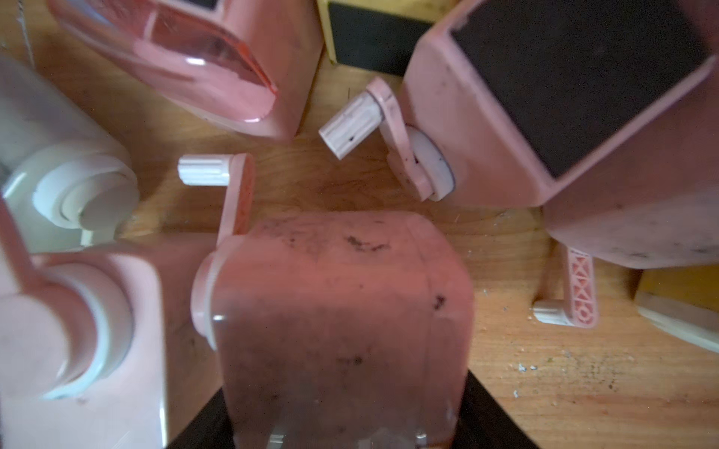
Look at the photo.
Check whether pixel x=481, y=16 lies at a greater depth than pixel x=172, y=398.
Nope
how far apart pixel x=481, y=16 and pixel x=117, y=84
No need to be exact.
18cm
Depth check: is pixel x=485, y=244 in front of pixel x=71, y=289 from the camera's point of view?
Nope
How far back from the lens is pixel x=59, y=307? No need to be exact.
7cm
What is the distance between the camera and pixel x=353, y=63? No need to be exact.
13cm
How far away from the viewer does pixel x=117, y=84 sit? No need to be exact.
14cm
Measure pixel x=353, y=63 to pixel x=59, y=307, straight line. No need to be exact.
14cm
